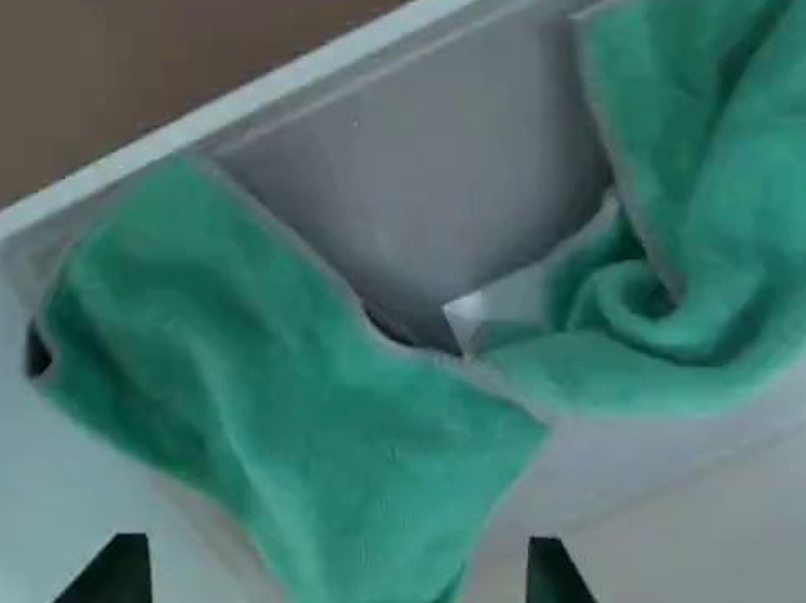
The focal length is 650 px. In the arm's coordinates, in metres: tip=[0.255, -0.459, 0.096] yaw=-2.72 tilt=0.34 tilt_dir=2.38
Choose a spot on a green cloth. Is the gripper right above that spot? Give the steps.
Green cloth: at (208, 344)
Where the gripper would land: (326, 397)
Gap right in the image ≈ -0.037 m
Gap up in the image ≈ 0.021 m
Image right, in the arm's axes = (cos(yaw), sin(yaw)) = (cos(-2.72), sin(-2.72)) = (-0.912, -0.409)
Image up, in the arm's axes = (-sin(yaw), cos(yaw)) = (0.409, -0.912)
Move = gap right * image right + gap up * image up = -0.037 * (-0.912, -0.409) + 0.021 * (0.409, -0.912) = (0.042, -0.004) m
New position = tip + move = (0.255, -0.459) + (0.042, -0.004) = (0.297, -0.463) m
Distance to move = sqrt(0.042^2 + (-0.004)^2) = 0.042 m
Lined up (within 0.02 m)? 0.042 >= 0.02, so no
